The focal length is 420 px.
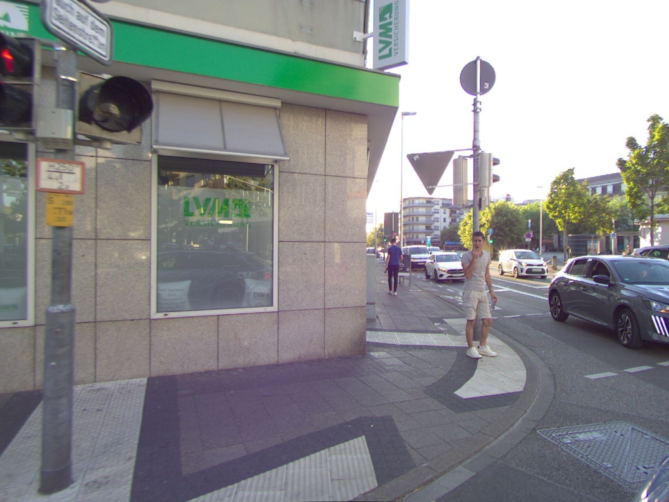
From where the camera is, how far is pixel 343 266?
5.68 m

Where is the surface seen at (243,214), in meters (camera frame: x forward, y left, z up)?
(5.23, 1.13, 0.44)

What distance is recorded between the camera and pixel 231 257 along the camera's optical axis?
204 inches

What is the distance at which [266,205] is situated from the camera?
532 centimetres

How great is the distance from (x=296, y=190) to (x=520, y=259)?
19339 millimetres

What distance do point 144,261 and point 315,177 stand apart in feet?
7.50

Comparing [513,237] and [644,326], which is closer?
[644,326]

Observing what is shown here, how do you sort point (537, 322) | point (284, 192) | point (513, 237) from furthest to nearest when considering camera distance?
point (513, 237) > point (537, 322) > point (284, 192)

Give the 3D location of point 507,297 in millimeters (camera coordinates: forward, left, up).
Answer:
(13233, -5599, -1439)

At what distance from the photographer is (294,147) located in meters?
5.42

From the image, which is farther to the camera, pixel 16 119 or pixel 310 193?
pixel 310 193

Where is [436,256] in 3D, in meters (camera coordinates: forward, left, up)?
(21.81, -5.39, -0.27)

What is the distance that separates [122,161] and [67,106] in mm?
2108

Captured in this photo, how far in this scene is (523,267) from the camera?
21323 millimetres

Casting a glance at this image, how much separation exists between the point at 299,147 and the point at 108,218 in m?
2.38

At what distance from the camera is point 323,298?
5.60m

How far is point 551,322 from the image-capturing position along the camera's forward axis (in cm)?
863

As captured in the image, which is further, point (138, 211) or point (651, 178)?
point (651, 178)

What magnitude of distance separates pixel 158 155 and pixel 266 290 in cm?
198

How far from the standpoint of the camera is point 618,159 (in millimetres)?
22838

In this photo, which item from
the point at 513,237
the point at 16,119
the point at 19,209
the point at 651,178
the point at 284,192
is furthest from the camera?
the point at 513,237

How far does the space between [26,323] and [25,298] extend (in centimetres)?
25

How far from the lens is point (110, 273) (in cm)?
466
